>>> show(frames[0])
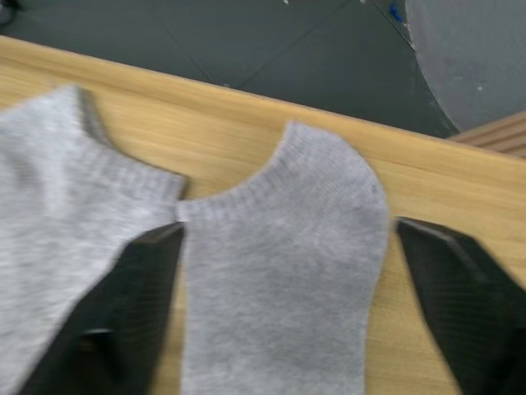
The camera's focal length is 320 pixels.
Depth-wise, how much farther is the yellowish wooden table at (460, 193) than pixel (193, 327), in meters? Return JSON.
{"answer_m": 0.032}

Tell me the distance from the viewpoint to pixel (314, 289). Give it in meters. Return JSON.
{"answer_m": 0.148}

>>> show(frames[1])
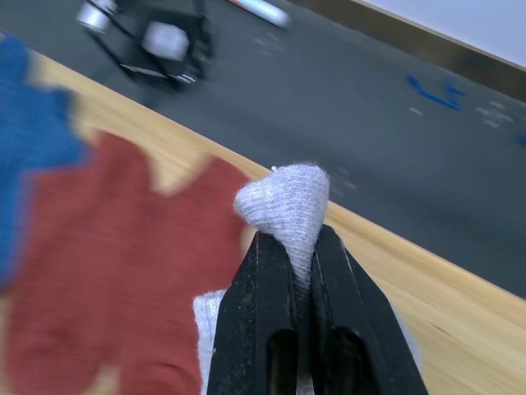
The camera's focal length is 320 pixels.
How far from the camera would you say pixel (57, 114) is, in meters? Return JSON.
{"answer_m": 0.258}

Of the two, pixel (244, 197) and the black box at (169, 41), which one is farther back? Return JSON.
{"answer": "black box at (169, 41)"}

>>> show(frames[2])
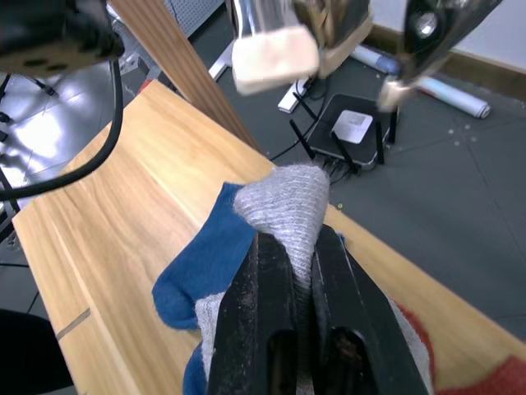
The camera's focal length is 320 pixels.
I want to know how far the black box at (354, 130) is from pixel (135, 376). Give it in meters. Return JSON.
{"answer_m": 0.913}

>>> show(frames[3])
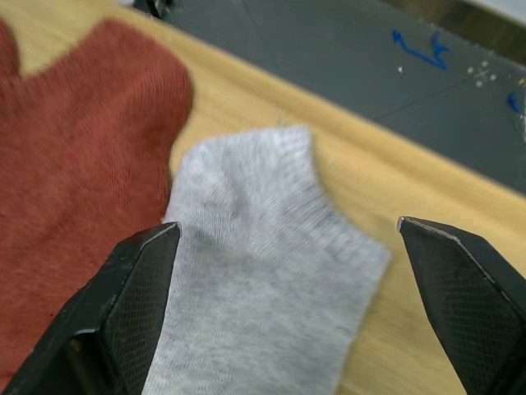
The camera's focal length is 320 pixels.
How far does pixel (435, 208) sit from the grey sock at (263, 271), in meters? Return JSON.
{"answer_m": 0.074}

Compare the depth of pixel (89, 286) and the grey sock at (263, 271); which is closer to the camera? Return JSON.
{"answer": "pixel (89, 286)"}

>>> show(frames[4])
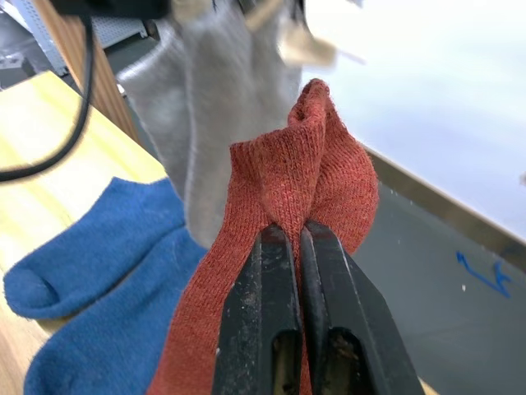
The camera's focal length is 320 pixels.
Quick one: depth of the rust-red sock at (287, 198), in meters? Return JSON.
{"answer_m": 0.098}

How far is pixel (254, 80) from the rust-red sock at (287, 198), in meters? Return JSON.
{"answer_m": 0.108}

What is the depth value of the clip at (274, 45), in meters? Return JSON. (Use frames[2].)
{"answer_m": 0.091}

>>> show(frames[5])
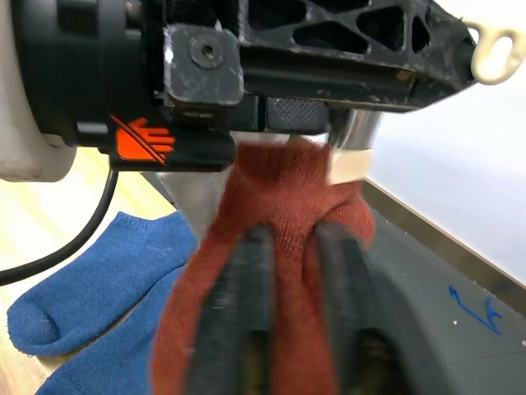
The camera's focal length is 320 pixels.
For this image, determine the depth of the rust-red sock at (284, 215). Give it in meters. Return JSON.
{"answer_m": 0.099}

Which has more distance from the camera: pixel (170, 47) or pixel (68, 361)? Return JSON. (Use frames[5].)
{"answer": "pixel (68, 361)"}

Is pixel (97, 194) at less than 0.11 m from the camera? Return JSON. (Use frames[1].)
{"answer": false}

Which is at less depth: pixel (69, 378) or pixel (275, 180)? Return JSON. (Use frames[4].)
{"answer": "pixel (275, 180)"}

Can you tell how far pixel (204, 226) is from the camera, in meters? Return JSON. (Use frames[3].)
{"answer_m": 0.116}

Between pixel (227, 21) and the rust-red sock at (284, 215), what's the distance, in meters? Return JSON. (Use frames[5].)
{"answer_m": 0.055}

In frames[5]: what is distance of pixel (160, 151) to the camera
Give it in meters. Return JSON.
{"answer_m": 0.079}

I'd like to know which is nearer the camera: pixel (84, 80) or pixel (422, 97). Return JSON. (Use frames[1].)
{"answer": "pixel (84, 80)"}

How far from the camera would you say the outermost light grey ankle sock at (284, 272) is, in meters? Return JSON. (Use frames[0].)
{"answer_m": 0.147}

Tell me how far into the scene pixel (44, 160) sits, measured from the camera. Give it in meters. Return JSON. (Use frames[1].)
{"answer_m": 0.243}

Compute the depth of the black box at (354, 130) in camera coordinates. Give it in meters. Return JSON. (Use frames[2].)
{"answer_m": 1.021}

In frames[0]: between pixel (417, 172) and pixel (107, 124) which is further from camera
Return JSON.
{"answer": "pixel (417, 172)"}

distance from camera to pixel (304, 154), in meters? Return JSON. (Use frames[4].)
{"answer_m": 0.101}

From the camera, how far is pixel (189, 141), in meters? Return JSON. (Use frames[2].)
{"answer_m": 0.401}

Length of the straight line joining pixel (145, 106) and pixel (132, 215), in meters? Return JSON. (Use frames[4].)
{"answer_m": 0.170}

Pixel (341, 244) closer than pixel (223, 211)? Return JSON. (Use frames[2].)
{"answer": true}

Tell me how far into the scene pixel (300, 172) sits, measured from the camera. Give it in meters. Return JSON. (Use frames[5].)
{"answer_m": 0.107}

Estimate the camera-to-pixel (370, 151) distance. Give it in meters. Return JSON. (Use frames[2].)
{"answer_m": 0.975}

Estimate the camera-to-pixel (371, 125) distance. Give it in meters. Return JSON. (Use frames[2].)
{"answer_m": 1.008}

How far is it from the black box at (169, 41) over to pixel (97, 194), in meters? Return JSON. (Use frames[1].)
{"answer_m": 0.887}

